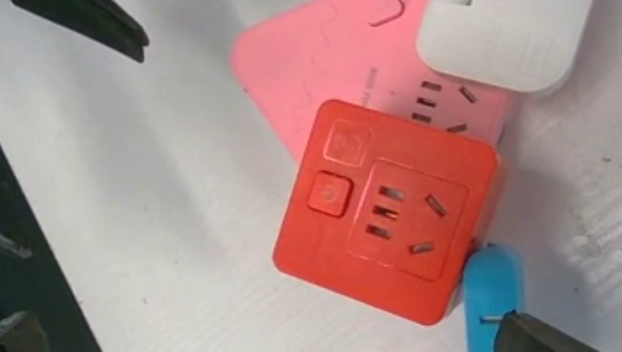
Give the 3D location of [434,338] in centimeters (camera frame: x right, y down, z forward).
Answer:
(5.1, 6.8, 31.9)

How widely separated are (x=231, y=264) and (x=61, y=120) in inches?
5.78

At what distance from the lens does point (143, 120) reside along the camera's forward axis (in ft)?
1.348

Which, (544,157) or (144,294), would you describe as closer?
(544,157)

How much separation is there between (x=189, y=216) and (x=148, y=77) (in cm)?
8.1

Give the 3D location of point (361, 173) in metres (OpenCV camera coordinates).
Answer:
(0.016, 0.000, 0.244)

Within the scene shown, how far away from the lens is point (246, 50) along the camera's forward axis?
0.324 m

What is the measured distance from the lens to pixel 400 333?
1.070 feet

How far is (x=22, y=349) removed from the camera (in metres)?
0.130

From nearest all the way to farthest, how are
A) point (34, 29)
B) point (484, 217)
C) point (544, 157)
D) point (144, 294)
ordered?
point (484, 217)
point (544, 157)
point (144, 294)
point (34, 29)

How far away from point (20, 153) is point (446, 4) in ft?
0.939

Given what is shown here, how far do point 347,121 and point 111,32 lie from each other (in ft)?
0.354

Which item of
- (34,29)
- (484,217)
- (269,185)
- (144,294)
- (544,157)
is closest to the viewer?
(484,217)

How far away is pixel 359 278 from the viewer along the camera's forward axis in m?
0.241

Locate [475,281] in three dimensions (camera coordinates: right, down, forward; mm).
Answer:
(49, 32, 233)

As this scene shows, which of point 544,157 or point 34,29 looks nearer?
point 544,157

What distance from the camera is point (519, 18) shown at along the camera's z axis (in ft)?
0.894

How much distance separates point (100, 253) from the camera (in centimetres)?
41.6

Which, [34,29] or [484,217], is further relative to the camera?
[34,29]

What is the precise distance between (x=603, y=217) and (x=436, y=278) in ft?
0.310

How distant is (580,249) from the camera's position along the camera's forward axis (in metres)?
0.296

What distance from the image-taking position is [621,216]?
11.45 inches
